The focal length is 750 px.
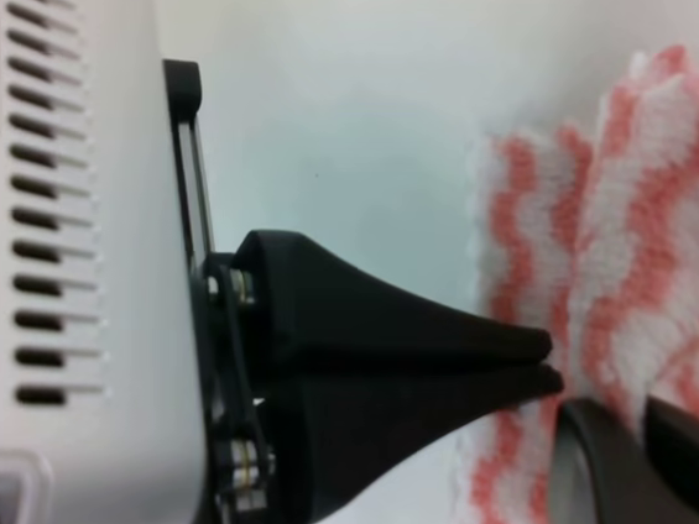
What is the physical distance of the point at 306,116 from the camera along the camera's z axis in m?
0.235

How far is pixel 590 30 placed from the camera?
0.194 metres

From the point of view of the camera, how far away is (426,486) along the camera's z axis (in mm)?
207

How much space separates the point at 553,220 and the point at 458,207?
0.028 meters

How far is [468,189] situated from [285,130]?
0.212ft

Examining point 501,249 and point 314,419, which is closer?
point 314,419

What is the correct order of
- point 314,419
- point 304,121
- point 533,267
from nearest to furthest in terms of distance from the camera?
point 314,419 < point 533,267 < point 304,121

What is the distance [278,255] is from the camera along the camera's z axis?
0.137 meters

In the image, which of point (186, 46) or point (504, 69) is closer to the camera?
point (504, 69)

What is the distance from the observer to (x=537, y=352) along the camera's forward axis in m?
0.168

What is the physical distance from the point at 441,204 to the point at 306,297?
0.086 meters

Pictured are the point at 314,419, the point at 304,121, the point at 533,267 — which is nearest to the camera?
the point at 314,419

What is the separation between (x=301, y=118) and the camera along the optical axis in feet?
0.774

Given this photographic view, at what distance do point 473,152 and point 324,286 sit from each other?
0.085 meters

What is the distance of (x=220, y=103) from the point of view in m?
0.251

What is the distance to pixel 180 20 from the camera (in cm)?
26.2

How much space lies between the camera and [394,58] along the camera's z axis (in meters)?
0.222

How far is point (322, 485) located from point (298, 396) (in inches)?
0.61

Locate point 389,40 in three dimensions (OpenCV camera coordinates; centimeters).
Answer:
(1.1, -6.4, 22.3)

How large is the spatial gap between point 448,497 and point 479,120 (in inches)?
4.05

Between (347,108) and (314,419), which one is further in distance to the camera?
(347,108)

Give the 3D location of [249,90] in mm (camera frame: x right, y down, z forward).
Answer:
(-32, -55, 246)

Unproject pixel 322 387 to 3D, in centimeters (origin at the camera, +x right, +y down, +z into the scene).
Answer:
(-0.5, 2.2, 13.1)
